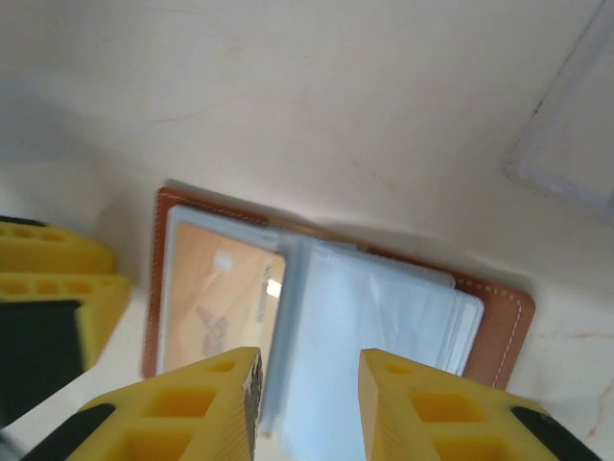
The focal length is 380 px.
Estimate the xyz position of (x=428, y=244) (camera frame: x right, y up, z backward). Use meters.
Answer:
(0.045, -0.005, -0.139)

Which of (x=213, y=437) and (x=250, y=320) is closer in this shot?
(x=213, y=437)

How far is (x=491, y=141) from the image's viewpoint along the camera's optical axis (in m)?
0.125

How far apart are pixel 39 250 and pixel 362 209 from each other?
0.485ft

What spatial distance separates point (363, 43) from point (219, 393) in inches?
4.89

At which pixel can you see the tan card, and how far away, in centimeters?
(216,299), 16.9 centimeters

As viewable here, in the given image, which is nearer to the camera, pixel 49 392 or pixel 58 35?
pixel 49 392

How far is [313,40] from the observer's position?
143 mm

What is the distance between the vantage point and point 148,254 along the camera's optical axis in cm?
19.5

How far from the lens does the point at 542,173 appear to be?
0.121m

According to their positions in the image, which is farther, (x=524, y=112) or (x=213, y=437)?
(x=524, y=112)

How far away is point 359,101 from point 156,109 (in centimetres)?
9.8

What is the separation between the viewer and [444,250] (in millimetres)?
137

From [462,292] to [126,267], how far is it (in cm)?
16.8

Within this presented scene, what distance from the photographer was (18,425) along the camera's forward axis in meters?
0.278

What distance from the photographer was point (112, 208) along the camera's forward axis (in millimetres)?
200

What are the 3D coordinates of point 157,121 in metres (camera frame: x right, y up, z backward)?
(-0.070, 0.052, -0.179)

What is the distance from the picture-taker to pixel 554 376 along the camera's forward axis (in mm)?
129
